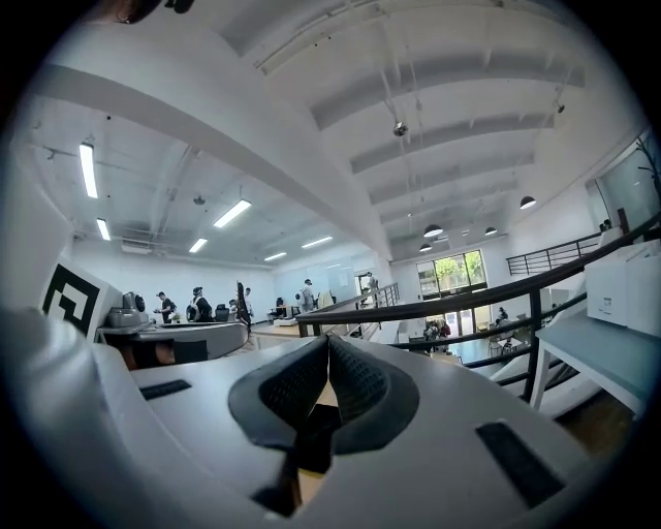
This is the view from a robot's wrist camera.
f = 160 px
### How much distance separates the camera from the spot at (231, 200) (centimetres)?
375.4

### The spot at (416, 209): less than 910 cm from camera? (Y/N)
Y.

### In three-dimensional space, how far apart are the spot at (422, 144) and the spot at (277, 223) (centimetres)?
503.0

